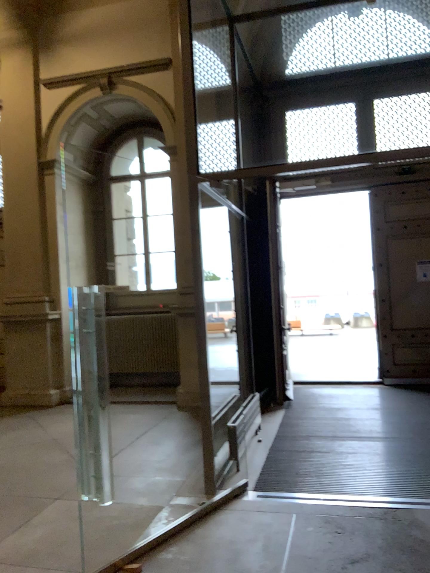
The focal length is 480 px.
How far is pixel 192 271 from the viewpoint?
3.59m

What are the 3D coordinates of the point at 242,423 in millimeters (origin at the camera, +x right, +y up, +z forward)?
(264, -1403, 4879)

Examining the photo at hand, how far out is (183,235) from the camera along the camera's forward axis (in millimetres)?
3582

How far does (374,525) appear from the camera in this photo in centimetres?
287

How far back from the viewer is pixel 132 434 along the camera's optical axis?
16.1 feet

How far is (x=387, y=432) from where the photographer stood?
461cm

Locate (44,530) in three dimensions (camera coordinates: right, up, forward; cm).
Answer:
(-109, -156, 305)

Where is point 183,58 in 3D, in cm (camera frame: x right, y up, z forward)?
(-24, 168, 356)

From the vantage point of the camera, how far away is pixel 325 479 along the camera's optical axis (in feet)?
11.8

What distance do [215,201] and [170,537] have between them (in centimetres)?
233

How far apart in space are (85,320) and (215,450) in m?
2.21

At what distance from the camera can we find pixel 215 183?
3.61 metres

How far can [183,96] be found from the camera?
356 centimetres

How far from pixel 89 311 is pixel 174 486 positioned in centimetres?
176

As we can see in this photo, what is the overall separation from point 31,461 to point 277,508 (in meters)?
2.36

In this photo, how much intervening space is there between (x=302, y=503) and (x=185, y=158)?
254 cm

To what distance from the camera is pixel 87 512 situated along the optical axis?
10.7 ft
